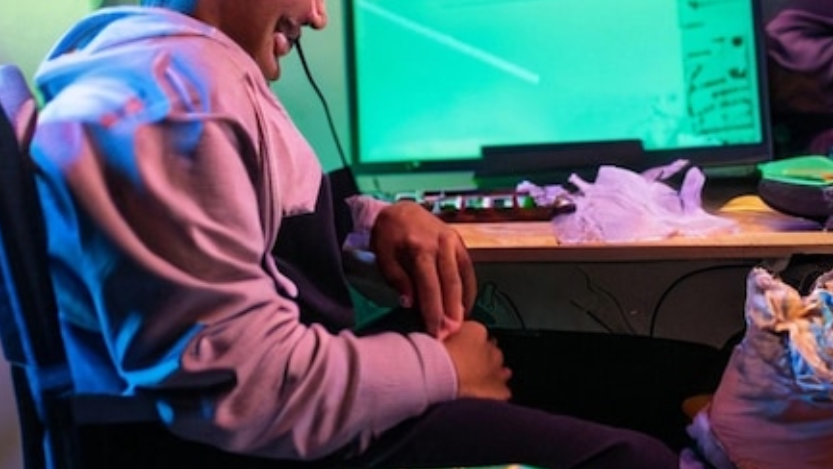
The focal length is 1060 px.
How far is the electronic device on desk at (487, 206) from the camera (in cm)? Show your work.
Endpoints: (424, 207), (573, 203)
True span ≈ 21.2 cm
Span in the image = √((573 - 424)² + (207 - 203)²) = 149 px
Distance = focal length × true span / span in the image = 1060 × 21.2 / 149 = 150.8 cm
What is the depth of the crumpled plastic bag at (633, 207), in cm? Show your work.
Endpoints: (555, 237), (733, 222)
True span ≈ 24.1 cm
Span in the image = √((733 - 555)² + (237 - 222)²) = 179 px
Distance = focal length × true span / span in the image = 1060 × 24.1 / 179 = 142.7 cm
